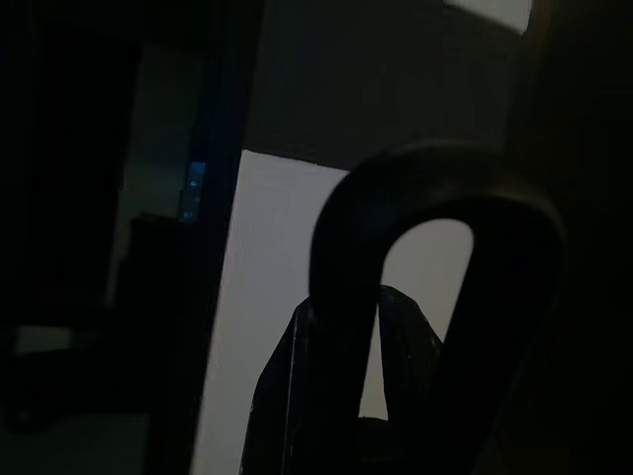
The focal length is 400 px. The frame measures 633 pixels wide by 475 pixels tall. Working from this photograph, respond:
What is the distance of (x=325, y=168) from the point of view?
16.77 inches

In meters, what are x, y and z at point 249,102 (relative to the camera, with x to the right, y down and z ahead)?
(-0.065, -0.127, 0.395)

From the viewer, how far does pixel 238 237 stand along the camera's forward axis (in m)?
0.421

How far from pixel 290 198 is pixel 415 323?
34.7 centimetres

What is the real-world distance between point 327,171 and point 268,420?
1.224 feet

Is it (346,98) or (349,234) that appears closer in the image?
(349,234)

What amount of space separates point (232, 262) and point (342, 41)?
0.839ft

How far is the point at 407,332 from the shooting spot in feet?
0.266

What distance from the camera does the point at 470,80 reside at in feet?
1.523

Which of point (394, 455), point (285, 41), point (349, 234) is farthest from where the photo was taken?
point (285, 41)

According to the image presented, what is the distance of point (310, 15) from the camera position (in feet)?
1.301

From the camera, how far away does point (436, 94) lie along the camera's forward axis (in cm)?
45.3

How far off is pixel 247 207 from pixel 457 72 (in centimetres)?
28.2

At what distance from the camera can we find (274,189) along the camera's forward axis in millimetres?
418

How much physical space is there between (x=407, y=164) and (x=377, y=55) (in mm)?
422

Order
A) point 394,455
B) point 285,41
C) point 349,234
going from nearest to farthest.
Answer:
point 349,234 < point 394,455 < point 285,41

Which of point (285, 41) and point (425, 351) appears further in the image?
point (285, 41)

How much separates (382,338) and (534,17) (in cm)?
52.7

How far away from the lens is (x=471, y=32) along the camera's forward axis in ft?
1.488

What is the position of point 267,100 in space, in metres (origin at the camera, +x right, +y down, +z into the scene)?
(-0.049, -0.131, 0.401)

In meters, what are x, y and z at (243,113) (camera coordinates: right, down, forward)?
(-0.070, -0.114, 0.387)

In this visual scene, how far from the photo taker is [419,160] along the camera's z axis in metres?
0.047

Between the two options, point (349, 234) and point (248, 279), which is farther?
point (248, 279)
